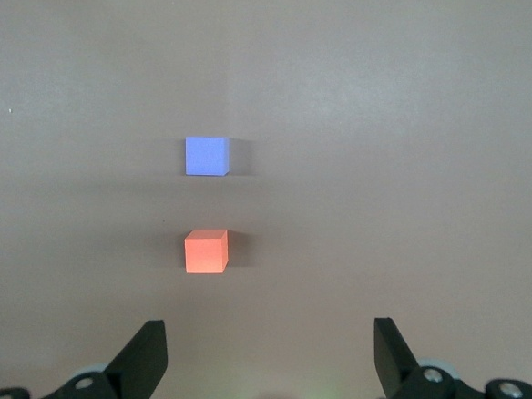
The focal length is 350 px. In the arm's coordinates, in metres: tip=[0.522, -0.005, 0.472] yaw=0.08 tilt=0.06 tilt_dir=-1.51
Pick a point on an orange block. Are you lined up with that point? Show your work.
Orange block: at (205, 245)
Going straight down, the gripper lands at: (285, 184)
Gap right in the picture ≈ -0.135 m
Gap up in the picture ≈ -0.093 m
Picture right, in the arm's axes = (cos(yaw), sin(yaw)) = (cos(0.08), sin(0.08)) = (0.997, 0.080)
Picture up, in the arm's axes = (-sin(yaw), cos(yaw)) = (-0.080, 0.997)
Move = gap right * picture right + gap up * picture up = -0.135 * (0.997, 0.080) + (-0.093) * (-0.080, 0.997) = (-0.127, -0.104) m
Target = tip + move = (0.522, -0.005) + (-0.127, -0.104) = (0.395, -0.109) m
Distance to move = sqrt((-0.127)^2 + (-0.104)^2) = 0.164 m
Lined up (within 0.02 m)? 0.164 >= 0.02, so no
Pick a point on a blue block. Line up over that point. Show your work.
Blue block: at (207, 153)
Going straight down, the gripper lands at: (285, 184)
Gap right in the picture ≈ -0.122 m
Gap up in the picture ≈ 0.061 m
Picture right, in the arm's axes = (cos(yaw), sin(yaw)) = (cos(0.08), sin(0.08)) = (0.997, 0.080)
Picture up, in the arm's axes = (-sin(yaw), cos(yaw)) = (-0.080, 0.997)
Move = gap right * picture right + gap up * picture up = -0.122 * (0.997, 0.080) + 0.061 * (-0.080, 0.997) = (-0.127, 0.051) m
Target = tip + move = (0.522, -0.005) + (-0.127, 0.051) = (0.395, 0.046) m
Distance to move = sqrt((-0.127)^2 + 0.051^2) = 0.137 m
Lined up before the move (within 0.02 m)? 0.137 >= 0.02, so no
